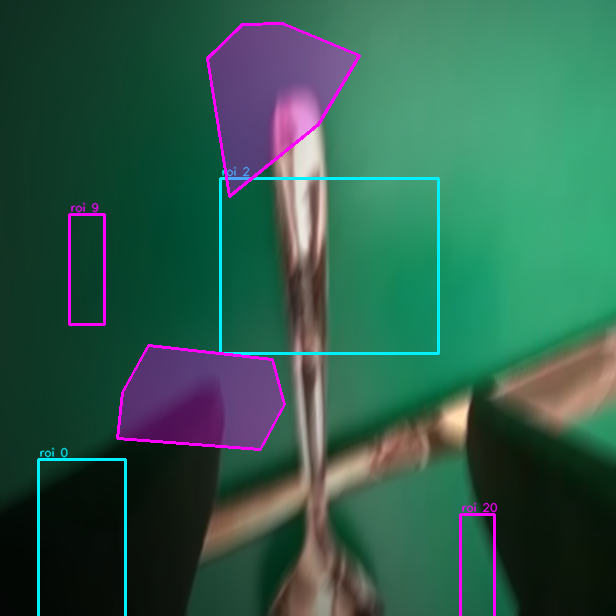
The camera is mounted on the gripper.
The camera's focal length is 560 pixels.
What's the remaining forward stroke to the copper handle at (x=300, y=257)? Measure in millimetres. The approach-axis offset between the TCP and the copper handle at (x=300, y=257) is 23 mm.
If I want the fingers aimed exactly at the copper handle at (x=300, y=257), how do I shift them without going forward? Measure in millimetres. To face the copper handle at (x=300, y=257) head-on, the hand should translate 8 mm to the left and 23 mm up.
